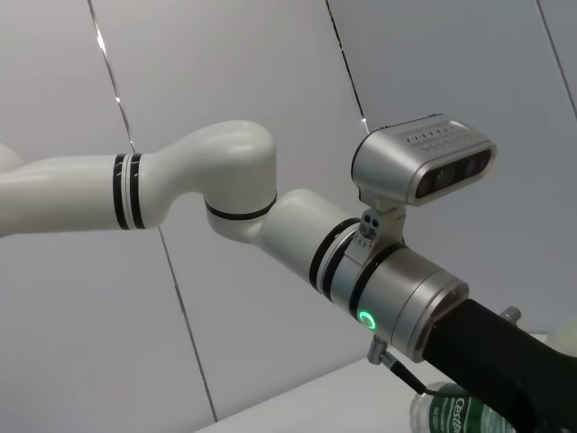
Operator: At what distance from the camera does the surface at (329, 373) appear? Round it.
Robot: ~89 cm.
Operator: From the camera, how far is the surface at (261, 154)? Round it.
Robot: ~42 cm.
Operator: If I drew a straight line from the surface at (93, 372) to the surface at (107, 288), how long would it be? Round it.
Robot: ~12 cm.
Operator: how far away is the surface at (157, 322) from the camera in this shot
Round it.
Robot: ~81 cm.
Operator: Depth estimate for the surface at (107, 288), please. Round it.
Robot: ~79 cm.
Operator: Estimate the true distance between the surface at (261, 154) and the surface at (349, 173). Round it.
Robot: ~56 cm.
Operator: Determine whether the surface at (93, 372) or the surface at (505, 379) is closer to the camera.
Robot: The surface at (505, 379).
